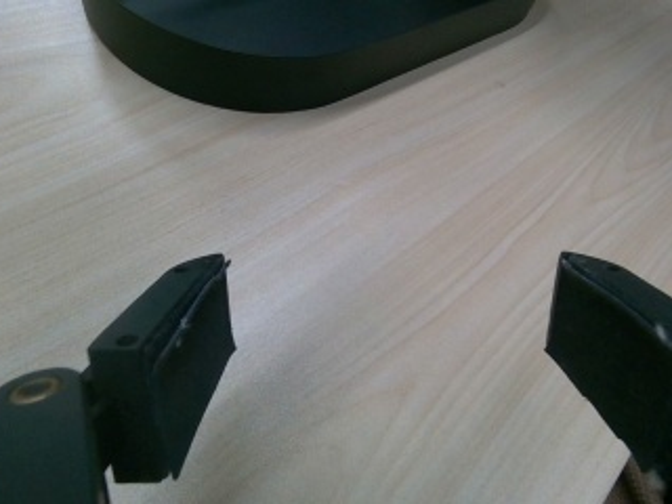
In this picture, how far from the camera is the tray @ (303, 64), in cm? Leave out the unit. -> 18.2
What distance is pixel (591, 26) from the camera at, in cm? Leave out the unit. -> 31.0
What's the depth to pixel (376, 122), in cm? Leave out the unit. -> 21.3
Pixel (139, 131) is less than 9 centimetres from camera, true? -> no
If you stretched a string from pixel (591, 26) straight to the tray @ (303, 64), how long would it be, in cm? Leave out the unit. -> 24.3
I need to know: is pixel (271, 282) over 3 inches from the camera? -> yes
